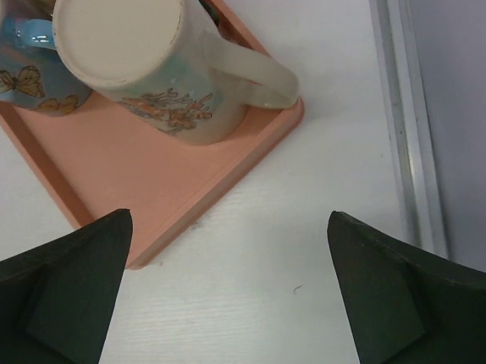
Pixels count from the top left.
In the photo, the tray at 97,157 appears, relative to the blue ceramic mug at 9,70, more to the right.
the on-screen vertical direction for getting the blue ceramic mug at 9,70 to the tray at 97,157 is down
